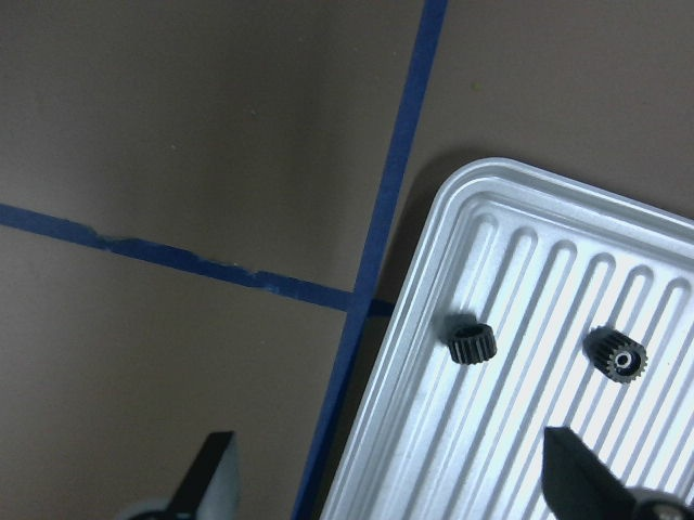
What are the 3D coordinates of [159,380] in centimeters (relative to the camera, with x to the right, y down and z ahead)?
(-9.5, 6.0, 25.2)

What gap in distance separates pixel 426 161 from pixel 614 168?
0.288ft

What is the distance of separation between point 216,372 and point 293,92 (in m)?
0.140

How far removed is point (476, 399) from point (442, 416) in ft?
0.062

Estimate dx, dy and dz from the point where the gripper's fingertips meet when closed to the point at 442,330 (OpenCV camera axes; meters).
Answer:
(0.034, -0.023, 0.086)

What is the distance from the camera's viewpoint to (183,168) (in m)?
0.236

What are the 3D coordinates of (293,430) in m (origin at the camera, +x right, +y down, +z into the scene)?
(-0.028, 0.087, 0.256)

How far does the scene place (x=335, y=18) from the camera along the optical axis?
225 mm

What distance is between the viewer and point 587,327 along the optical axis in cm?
24.6

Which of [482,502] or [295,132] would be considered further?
[482,502]

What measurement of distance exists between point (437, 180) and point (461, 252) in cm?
3.6

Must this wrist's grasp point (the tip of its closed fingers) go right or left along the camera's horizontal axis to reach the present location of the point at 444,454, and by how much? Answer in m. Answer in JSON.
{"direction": "right", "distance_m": 0.036}

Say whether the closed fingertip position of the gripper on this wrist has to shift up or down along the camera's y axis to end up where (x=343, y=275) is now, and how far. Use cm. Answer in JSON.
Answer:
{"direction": "up", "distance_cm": 5.0}

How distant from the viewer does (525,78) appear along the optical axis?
22.9 centimetres

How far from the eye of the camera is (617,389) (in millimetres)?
250

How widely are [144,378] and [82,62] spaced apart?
0.500 feet

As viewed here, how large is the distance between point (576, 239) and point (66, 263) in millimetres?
244

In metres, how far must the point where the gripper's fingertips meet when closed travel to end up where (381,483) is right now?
0.113

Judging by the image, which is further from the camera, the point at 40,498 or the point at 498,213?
the point at 40,498

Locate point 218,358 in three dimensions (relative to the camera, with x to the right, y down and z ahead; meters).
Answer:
(-0.065, 0.049, 0.250)

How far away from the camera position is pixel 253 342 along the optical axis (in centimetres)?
24.9

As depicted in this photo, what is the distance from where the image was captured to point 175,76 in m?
0.229

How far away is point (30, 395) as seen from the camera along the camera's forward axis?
25.4 cm

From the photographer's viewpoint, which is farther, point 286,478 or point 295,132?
point 286,478

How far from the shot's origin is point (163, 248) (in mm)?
242
